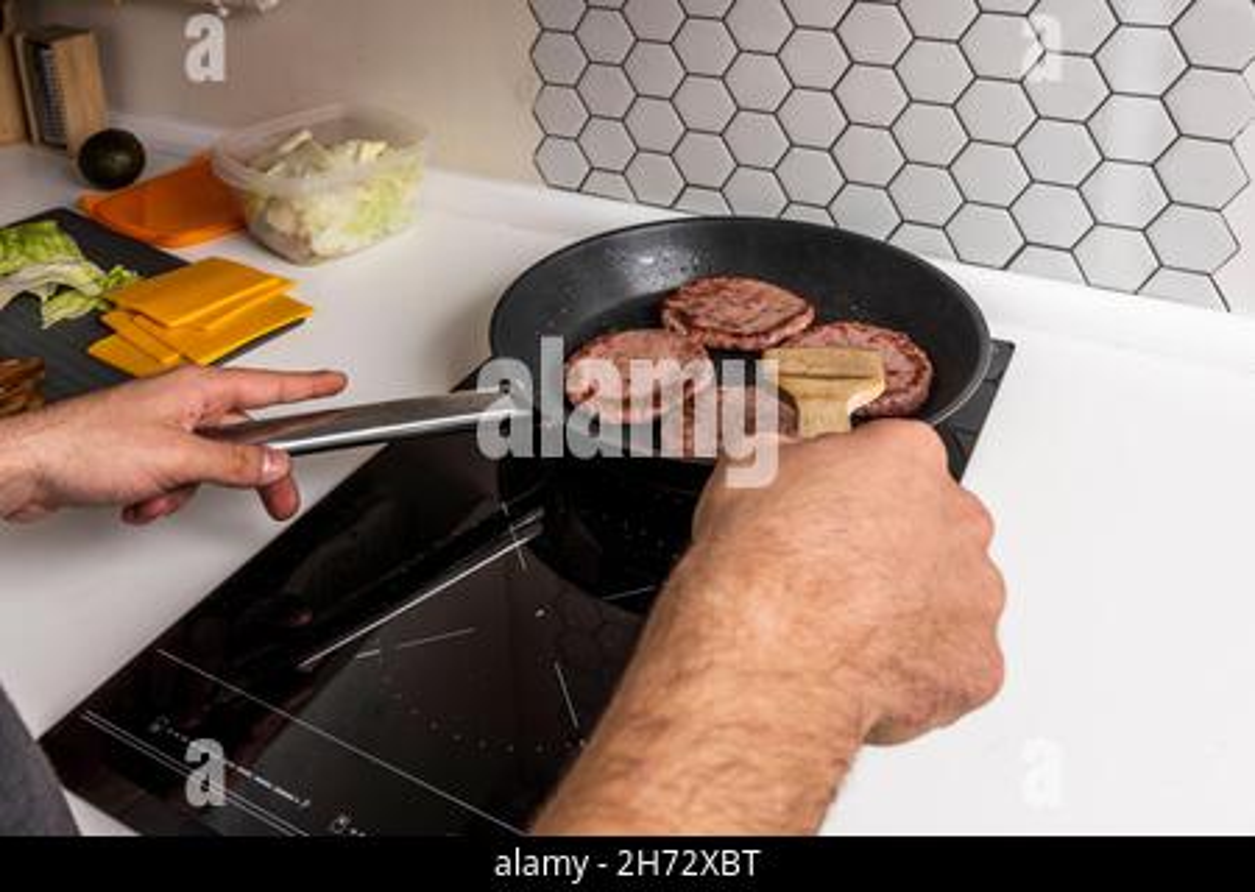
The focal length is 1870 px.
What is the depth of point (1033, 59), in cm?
109.0
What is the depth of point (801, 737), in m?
0.797
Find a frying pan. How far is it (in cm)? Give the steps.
Location: (634, 302)
Endpoints: (221, 436), (957, 285)
Span in pixels = √((957 - 221)² + (436 - 285)²) = 751 px
Actual span ≈ 46.8 cm
Distance = focal length · actual span / span in pixels = 1870 · 46.8 / 751 = 116.5 cm
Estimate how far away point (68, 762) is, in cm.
89.2
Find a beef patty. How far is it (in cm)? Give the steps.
Location: (737, 313)
Endpoints: (665, 310), (812, 316)
Span in pixels = √((812 - 665)² + (316 - 310)²) = 147 px
Actual span ≈ 9.0 cm
Distance = focal length · actual span / span in pixels = 1870 · 9.0 / 147 = 114.5 cm
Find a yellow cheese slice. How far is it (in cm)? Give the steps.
Location: (199, 294)
Endpoints: (115, 302), (288, 280)
Span in pixels = √((288 - 115)² + (302 - 280)²) = 174 px
Actual span ≈ 11.2 cm
Distance = focal length · actual span / span in pixels = 1870 · 11.2 / 174 = 120.4 cm
